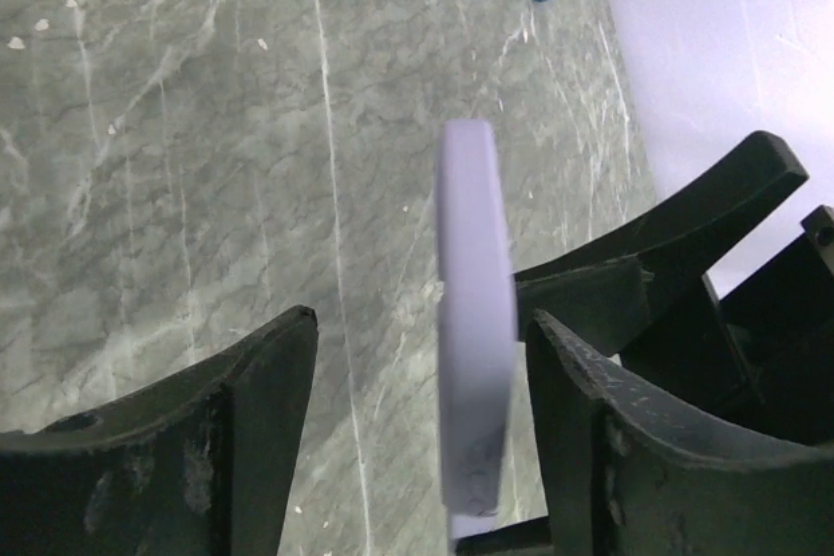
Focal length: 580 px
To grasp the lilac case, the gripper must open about 1.5 centimetres.
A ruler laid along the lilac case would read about 10.9 centimetres.
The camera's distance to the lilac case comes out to 11.3 centimetres.
